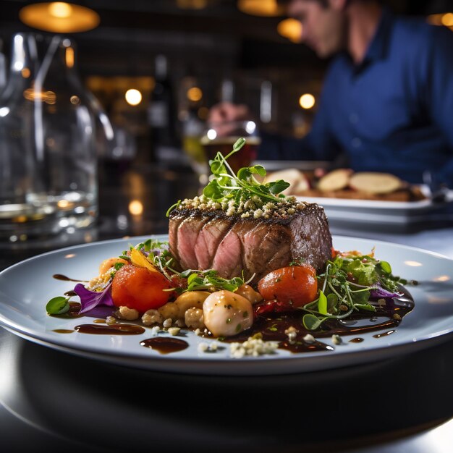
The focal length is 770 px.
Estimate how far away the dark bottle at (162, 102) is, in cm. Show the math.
Endpoints: (157, 55), (167, 161)
Physical size ≈ 29.7 cm
Size in the image = √((167 - 157)² + (161 - 55)²) = 106 px
Distance from the camera = focal length × physical size / size in the image = 770 × 29.7 / 106 = 215.7 cm
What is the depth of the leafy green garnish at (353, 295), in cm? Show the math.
Endpoints: (302, 309), (403, 280)
Physical size ≈ 7.2 cm
Size in the image = √((403 - 302)² + (309 - 280)²) = 105 px
Distance from the camera = focal length × physical size / size in the image = 770 × 7.2 / 105 = 52.8 cm
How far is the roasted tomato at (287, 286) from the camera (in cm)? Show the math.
Endpoints: (257, 286), (317, 286)
Physical size ≈ 3.9 cm
Size in the image = 317 - 257 = 60 px
Distance from the camera = focal length × physical size / size in the image = 770 × 3.9 / 60 = 50.0 cm
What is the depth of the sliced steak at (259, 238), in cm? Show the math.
Endpoints: (169, 247), (331, 241)
Physical size ≈ 12.0 cm
Size in the image = √((331 - 169)² + (247 - 241)²) = 162 px
Distance from the camera = focal length × physical size / size in the image = 770 × 12.0 / 162 = 57.0 cm
